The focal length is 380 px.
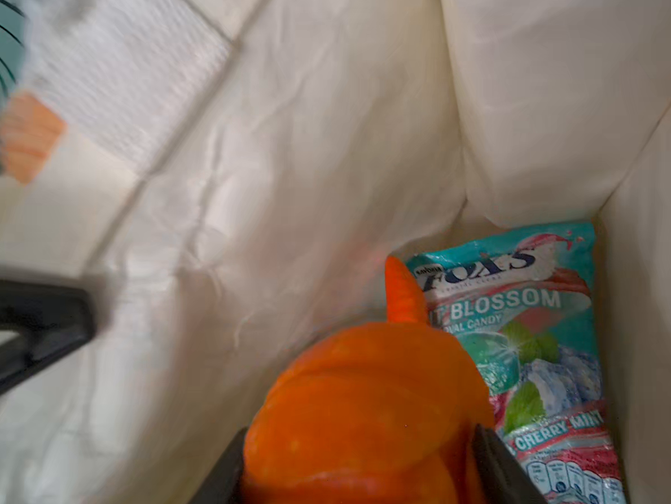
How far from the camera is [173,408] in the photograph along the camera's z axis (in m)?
0.14

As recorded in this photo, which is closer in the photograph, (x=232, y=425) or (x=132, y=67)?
(x=132, y=67)

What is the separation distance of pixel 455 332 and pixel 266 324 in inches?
4.44

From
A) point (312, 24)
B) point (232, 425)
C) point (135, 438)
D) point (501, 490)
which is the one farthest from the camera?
point (232, 425)

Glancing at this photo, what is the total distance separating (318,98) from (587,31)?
0.07 meters

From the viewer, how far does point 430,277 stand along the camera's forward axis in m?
0.23

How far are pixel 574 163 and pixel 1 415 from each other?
0.709 ft

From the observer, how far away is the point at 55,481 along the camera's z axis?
12.5 centimetres

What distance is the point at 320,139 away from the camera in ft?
0.40

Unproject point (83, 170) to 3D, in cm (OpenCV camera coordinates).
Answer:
(-6.2, -1.9, 9.8)

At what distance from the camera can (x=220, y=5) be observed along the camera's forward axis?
3.56 inches

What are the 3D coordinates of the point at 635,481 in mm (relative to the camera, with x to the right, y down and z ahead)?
(123, 88, 151)

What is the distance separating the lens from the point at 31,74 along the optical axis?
88 mm

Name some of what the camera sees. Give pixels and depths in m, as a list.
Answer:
- ribbed orange fruit (365, 485): 0.068 m

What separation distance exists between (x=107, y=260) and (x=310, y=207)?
63 millimetres

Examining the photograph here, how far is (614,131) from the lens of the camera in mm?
132

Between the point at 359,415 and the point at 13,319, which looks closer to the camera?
the point at 359,415

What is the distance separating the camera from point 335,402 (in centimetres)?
7.6
